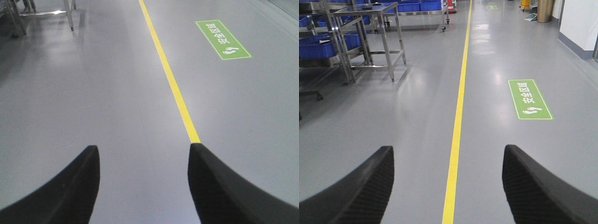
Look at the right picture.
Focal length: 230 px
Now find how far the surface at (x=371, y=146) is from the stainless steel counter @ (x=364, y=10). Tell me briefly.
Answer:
Around 1.47 meters.
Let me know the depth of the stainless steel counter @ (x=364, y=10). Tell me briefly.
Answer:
Around 2.38 meters.
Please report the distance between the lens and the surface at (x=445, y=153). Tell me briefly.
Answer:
Looks like 1.59 meters.
